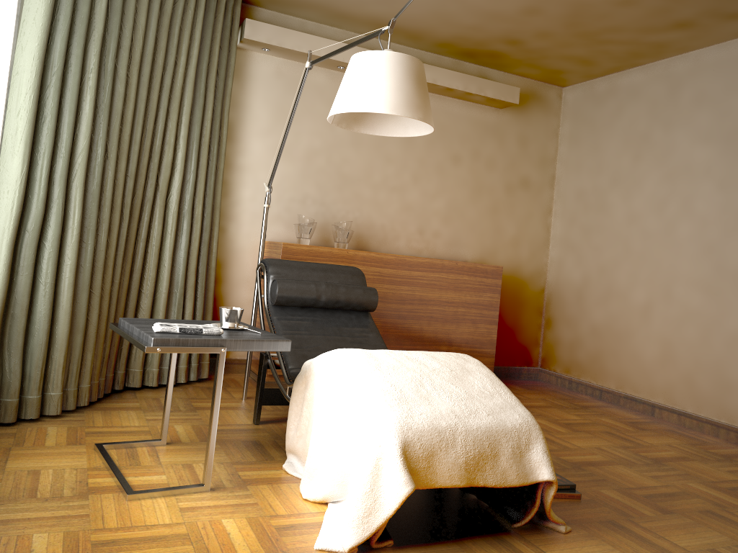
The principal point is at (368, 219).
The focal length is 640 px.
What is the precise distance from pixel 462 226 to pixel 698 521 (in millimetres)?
2873

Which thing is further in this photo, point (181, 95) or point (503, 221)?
point (503, 221)

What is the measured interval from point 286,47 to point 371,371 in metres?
2.65

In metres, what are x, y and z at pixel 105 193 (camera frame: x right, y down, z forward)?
(-1.27, -0.13, 3.07)

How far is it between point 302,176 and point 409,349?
1399mm

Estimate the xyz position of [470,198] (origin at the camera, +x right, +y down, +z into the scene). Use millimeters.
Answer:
(807, -165, 5038)

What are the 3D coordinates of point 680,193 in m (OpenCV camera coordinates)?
(2.09, -0.17, 4.26)

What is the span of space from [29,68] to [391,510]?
7.30 ft

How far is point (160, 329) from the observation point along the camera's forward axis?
7.29ft

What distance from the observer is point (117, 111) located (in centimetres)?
310

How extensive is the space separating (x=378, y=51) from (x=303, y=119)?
199 centimetres

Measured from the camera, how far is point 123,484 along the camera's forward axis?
212 centimetres

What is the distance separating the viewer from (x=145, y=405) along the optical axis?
10.5 feet

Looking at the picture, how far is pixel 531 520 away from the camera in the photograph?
7.22ft

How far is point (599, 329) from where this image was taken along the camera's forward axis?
4.76 m

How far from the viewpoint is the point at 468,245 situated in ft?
16.5

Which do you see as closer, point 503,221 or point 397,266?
point 397,266

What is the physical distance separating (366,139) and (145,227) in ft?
5.97

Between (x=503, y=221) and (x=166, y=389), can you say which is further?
(x=503, y=221)

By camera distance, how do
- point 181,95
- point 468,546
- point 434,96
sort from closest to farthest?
1. point 468,546
2. point 181,95
3. point 434,96

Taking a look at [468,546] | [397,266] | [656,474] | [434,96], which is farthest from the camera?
[434,96]

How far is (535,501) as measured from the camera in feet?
6.91

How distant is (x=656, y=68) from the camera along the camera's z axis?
4.58m
